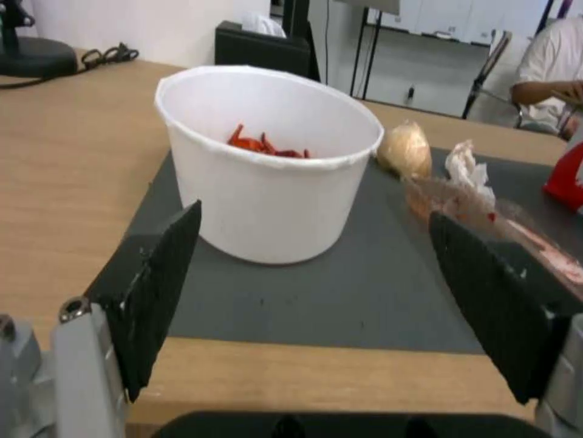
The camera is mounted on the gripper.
Checking: how far is the spot at pixel (104,220) from the spot at pixel (272,310)?
1) 18 cm 2) 31 cm 3) 53 cm 4) 92 cm
1)
What's the straight distance from the spot at pixel (287,174) over to the spot at pixel (263,401)?
1) 12 cm 2) 20 cm
1)
Depth of the spot at pixel (145,81) from the viewer?
1) 90 cm 2) 59 cm
2)
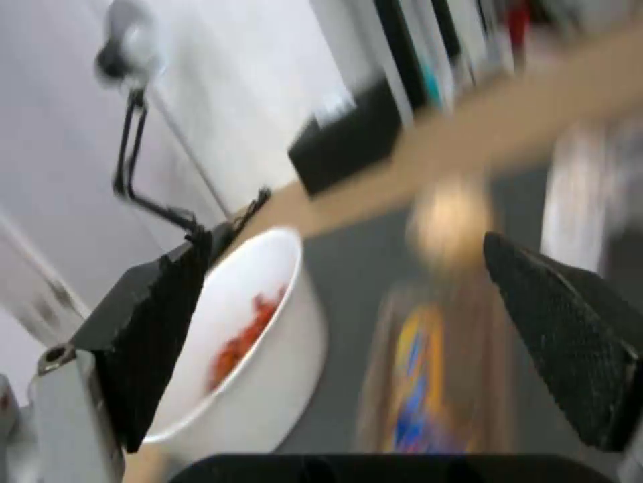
Checking: how far is the spot at pixel (351,252) from the spot at pixel (321,341)?
1) 8 cm 2) 13 cm 3) 5 cm
2)
What's the straight distance from the spot at pixel (618,257) over to the spot at pixel (248,190)?
1) 87 cm 2) 43 cm
1)
Depth of the spot at pixel (48,144) from the viewer?
1) 30 cm 2) 52 cm 3) 88 cm 4) 151 cm
3)
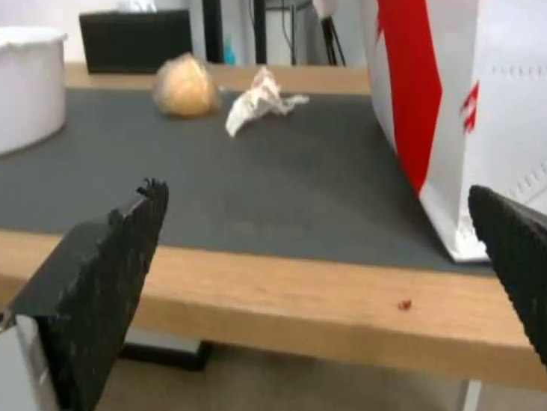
Checking: how far is the spot at pixel (7,148) from the spot at pixel (526,81)?
1) 51 cm 2) 31 cm 3) 82 cm
1)
What's the straight distance from the spot at pixel (230,388) over to the spot at pixel (232,195)?
1) 89 cm 2) 239 cm 3) 391 cm 4) 146 cm
1)
Depth of the spot at pixel (7,148) from the viewer?
1) 43 cm 2) 22 cm
1)
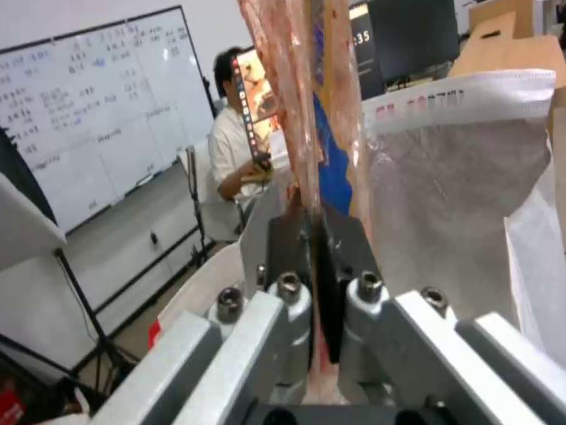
Checking: how far is the spot at pixel (187,172) from the spot at pixel (156,146)?
1) 384 cm 2) 87 cm 3) 183 cm
2)
What's the straight distance from the spot at pixel (37,80) over to the spot at pixel (123,111)?
1) 41 cm 2) 60 cm 3) 28 cm
2)
Depth of the spot at pixel (187,172) from the viewer?
1) 456 cm 2) 214 cm
2)
